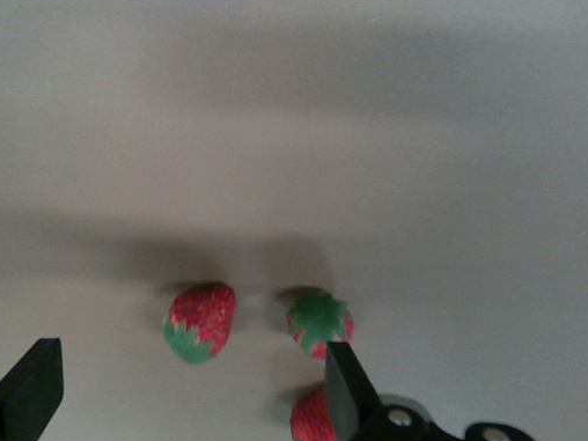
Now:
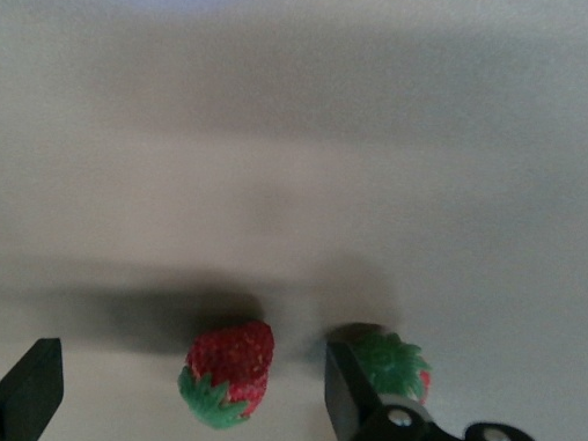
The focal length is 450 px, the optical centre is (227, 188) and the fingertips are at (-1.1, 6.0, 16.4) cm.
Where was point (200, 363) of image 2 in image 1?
[178, 315]
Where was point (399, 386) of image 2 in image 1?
[325, 330]
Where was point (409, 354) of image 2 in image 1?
[336, 307]
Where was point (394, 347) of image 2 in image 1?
[325, 302]
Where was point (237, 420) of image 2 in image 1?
[206, 357]
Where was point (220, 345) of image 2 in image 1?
[193, 302]
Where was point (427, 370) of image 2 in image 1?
[351, 320]
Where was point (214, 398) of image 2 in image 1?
[187, 340]
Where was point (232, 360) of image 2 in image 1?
[201, 313]
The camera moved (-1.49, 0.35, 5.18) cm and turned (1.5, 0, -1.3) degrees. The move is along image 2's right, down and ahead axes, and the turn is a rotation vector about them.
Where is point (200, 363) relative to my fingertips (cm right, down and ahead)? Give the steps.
In image 1: (178, 315)
Lens distortion: small
Without the rotation = (178, 315) rotated by (-1.5, 0, 1.3) degrees = (175, 327)
Shift in y = 327 − 363 = -36 px
Pixels from centre = 327 − 188 = 139 px
Depth = (focal length × move down − pixels from centre × move ahead) ÷ shift = (450 × 0.35 − 139 × 5.18) ÷ (-36) = (157.5 − 720.02) ÷ (-36) = -562.52 ÷ (-36) = 15.6 cm
Right of the camera = (x − centre x) × depth ÷ focal length = (200 − 227) × 15.6 ÷ 450 = -0.9 cm
Down from the camera = (y − centre y) × depth ÷ focal length = (363 − 188) × 15.6 ÷ 450 = 6.1 cm
Offset = (right, down, depth) − fingertips = (-0.9, 6.1, 15.6) − (-1.1, 6.0, 16.4) = (0.2, 0.1, -0.8) cm
If I closed now, would that point be between the fingertips? yes
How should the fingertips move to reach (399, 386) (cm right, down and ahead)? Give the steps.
In image 1: (325, 330)
Lens distortion: small
Without the rotation = (325, 330) rotated by (-1.5, 0, 1.3) degrees = (322, 345)
Shift in x = 322 − 399 = -77 px
Pixels from centre = 322 − 227 = 95 px
Depth = (focal length × move right − pixels from centre × move ahead) ÷ shift = (450 × (-1.49) − 95 × 5.18) ÷ (-77) = (-670.5 − 492.1) ÷ (-77) = -1162.6 ÷ (-77) = 15.1 cm
Right of the camera = (x − centre x) × depth ÷ focal length = (399 − 227) × 15.1 ÷ 450 = 5.8 cm
Down from the camera = (y − centre y) × depth ÷ focal length = (386 − 188) × 15.1 ÷ 450 = 6.6 cm
Offset = (right, down, depth) − fingertips = (5.8, 6.6, 15.1) − (-1.1, 6.0, 16.4) = (6.9, 0.6, -1.3) cm
If I closed now, would that point be between the fingertips? no
